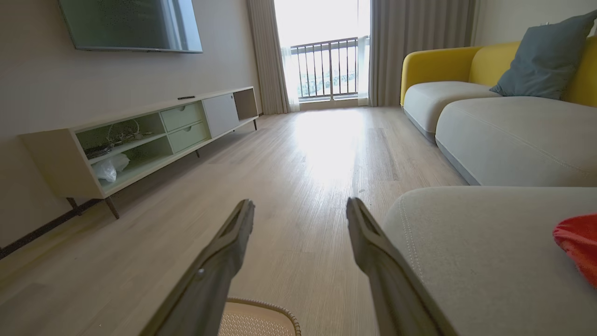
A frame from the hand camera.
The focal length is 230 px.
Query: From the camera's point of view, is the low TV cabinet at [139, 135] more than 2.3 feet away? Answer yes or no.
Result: yes
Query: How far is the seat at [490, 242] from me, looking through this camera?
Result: 1.1 feet
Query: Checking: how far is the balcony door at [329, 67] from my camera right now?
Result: 12.1 feet
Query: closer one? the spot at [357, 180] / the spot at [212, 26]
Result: the spot at [357, 180]
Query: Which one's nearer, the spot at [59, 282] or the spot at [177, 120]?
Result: the spot at [59, 282]
